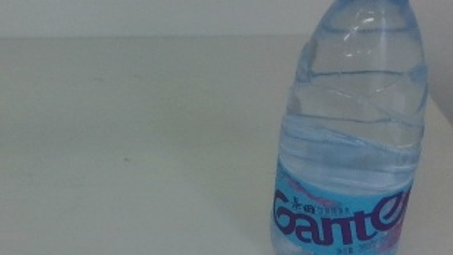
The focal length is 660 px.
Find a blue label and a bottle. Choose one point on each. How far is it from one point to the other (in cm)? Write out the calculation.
Blue label: pixel (344, 226), depth ≈ 31.5 cm
Bottle: pixel (358, 99), depth ≈ 29.0 cm
Difference across the image ≈ 5.8 cm
Depth difference = 31.5 - 29.0 = 2.5 cm
Straight-line distance = √(difference across the image² + depth difference²) = √(5.8² + 2.5²) = 6.3 cm
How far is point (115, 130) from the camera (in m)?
0.48
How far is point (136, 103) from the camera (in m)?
0.52
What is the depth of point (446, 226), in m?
0.39
